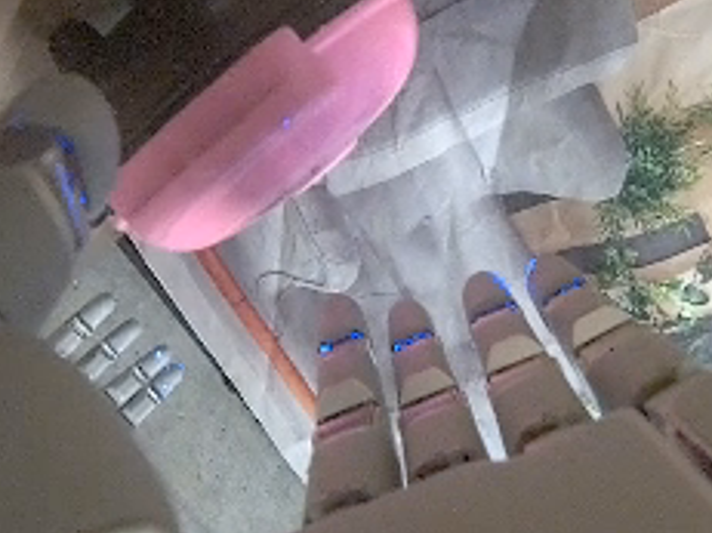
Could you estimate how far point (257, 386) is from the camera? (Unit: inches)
41.9

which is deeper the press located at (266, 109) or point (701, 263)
point (701, 263)

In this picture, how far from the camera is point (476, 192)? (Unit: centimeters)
71.9

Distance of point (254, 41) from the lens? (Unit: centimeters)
17.8

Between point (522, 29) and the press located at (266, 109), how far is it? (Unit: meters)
0.495

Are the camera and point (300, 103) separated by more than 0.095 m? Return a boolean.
true

